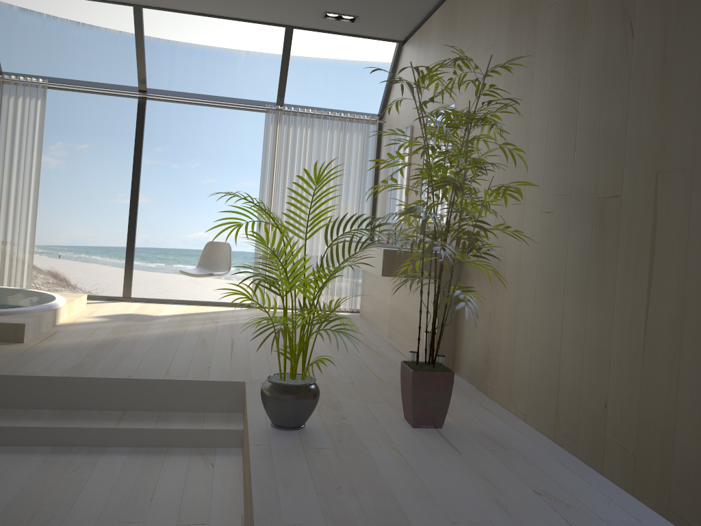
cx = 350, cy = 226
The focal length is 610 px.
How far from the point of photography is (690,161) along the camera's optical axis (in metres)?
2.02

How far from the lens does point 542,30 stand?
10.2 feet

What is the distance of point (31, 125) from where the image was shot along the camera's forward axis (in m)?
5.81

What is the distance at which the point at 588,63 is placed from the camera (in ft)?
8.79

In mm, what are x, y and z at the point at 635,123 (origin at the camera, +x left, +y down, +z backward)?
(-1093, -395, -2324)

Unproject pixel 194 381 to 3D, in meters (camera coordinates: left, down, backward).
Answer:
(0.84, 0.84, -3.28)

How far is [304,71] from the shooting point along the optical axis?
16.5m

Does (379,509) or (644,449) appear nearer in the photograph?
(379,509)

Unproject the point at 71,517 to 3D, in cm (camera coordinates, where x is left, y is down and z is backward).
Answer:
(103, 108, -225)

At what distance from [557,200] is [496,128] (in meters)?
0.45

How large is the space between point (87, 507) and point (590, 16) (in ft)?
9.57

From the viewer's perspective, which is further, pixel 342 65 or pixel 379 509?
pixel 342 65

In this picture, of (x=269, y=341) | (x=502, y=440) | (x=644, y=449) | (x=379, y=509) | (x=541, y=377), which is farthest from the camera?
(x=269, y=341)

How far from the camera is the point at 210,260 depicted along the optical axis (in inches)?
234

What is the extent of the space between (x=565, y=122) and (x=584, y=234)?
57 cm

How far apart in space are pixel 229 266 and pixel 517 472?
399 centimetres

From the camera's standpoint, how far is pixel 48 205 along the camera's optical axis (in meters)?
14.8

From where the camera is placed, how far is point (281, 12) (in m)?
5.37

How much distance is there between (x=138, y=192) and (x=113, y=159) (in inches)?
404

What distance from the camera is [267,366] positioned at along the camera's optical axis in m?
3.74

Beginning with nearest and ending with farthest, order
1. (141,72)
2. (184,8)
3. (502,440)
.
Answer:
(502,440), (184,8), (141,72)

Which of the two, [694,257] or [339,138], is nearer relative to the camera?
[694,257]

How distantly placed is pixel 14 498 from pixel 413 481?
156cm
